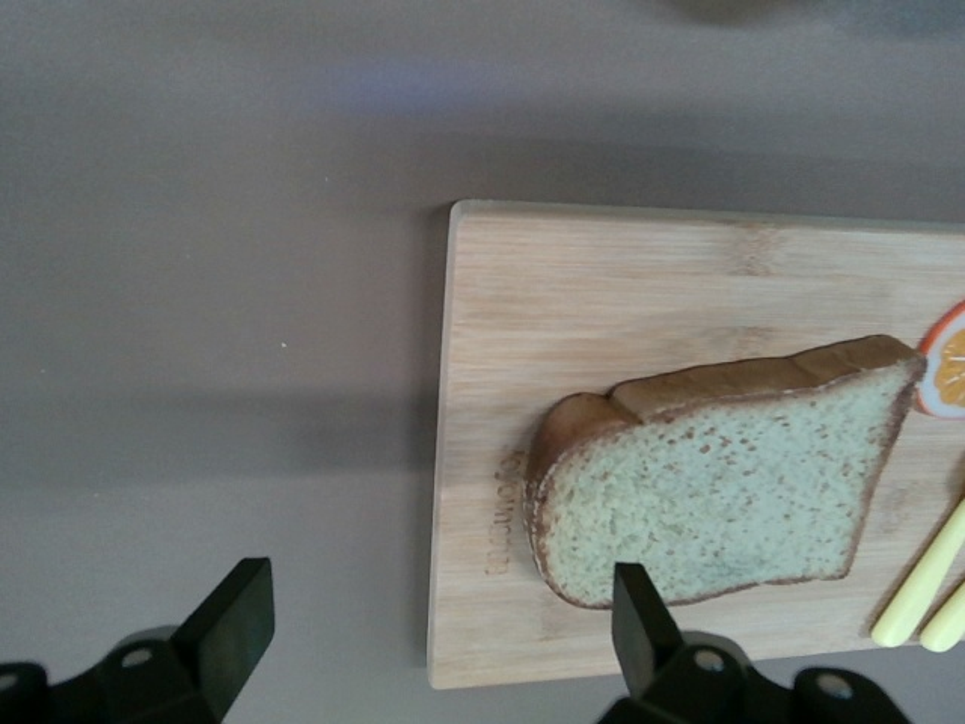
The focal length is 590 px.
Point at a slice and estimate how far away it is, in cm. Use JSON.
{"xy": [729, 475], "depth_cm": 21.9}
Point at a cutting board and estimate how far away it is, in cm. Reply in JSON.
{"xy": [570, 297], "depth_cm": 19.0}
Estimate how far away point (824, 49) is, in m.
0.172
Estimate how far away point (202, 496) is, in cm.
22.3
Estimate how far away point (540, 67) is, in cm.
16.5
